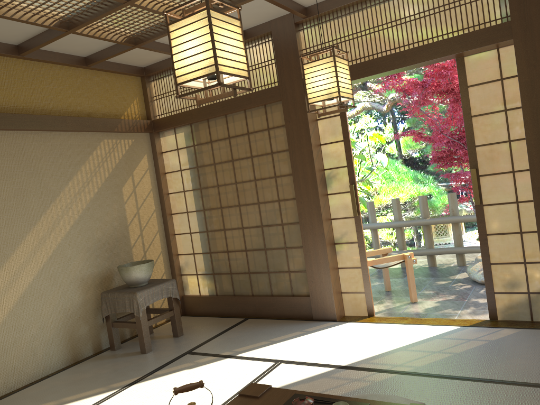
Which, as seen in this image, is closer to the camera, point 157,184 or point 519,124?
point 519,124

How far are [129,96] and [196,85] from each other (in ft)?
12.2

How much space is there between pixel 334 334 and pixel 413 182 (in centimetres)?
663

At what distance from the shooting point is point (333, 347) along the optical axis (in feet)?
12.7

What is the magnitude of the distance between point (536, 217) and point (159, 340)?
3.61 m

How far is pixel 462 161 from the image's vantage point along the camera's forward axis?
6758 mm

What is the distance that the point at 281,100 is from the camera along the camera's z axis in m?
4.61

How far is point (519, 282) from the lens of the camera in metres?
3.87

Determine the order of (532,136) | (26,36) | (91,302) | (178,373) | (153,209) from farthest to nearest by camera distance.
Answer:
(153,209), (91,302), (26,36), (178,373), (532,136)

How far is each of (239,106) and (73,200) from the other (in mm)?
1923

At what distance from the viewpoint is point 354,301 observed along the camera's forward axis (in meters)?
4.66

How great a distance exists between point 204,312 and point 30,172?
8.02ft

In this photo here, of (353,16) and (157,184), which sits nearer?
(353,16)

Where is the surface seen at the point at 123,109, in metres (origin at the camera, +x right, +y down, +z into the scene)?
(-1.66, -1.05, 5.32)

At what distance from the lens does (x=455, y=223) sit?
6533 millimetres

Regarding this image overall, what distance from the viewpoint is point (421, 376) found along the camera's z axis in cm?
311

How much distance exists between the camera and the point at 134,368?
13.3ft

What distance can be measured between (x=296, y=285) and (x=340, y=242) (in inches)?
25.8

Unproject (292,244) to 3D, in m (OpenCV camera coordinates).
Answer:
(0.23, 0.43, 4.84)

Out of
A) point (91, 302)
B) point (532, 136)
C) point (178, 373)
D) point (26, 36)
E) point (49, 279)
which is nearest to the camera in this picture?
point (532, 136)

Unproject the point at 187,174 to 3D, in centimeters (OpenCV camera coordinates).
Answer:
(-96, -32, 548)

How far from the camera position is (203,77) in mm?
1823
